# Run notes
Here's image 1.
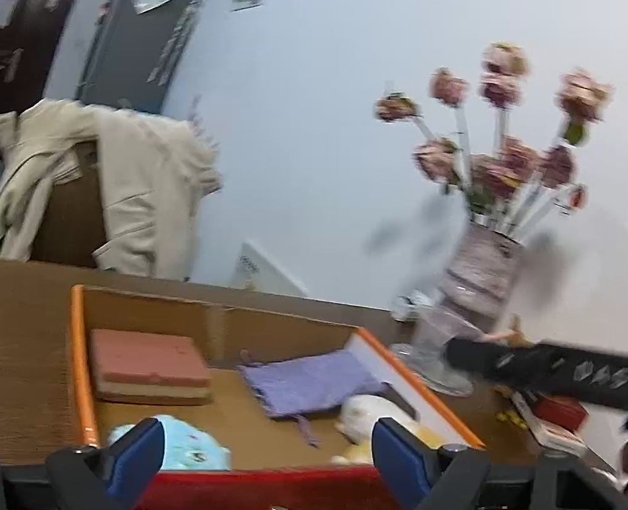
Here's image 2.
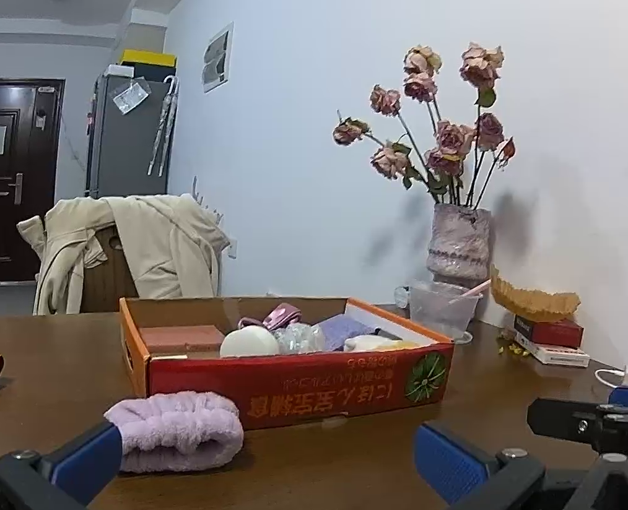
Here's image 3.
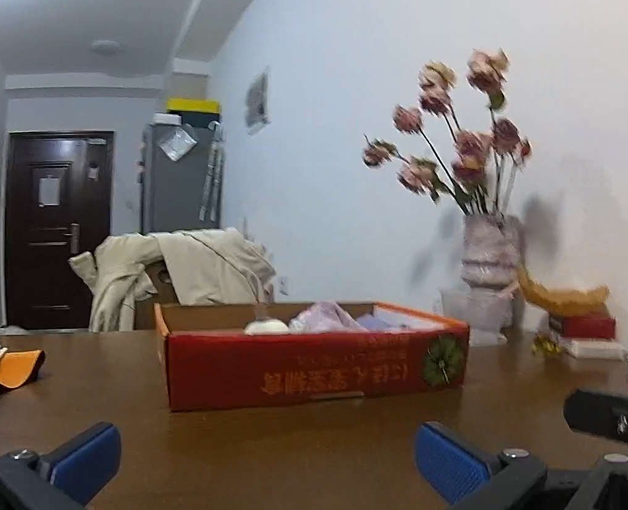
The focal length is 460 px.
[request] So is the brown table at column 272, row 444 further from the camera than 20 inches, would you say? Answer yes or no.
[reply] no
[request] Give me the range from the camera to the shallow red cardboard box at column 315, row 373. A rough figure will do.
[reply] 17 inches
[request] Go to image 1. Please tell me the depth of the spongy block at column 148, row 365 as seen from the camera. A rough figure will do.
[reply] 14 inches
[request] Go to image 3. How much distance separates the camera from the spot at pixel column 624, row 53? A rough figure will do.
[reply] 27 inches
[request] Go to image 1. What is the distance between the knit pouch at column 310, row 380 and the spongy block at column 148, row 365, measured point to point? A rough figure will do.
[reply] 7 inches
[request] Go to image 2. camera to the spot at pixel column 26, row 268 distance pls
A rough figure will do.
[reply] 155 inches
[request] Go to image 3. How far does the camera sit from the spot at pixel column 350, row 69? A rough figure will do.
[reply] 65 inches
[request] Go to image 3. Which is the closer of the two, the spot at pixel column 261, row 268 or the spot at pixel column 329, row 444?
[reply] the spot at pixel column 329, row 444
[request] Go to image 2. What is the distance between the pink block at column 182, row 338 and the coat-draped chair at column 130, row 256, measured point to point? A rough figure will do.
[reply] 30 inches
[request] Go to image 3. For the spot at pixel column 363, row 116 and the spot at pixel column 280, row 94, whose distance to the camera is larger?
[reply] the spot at pixel column 280, row 94
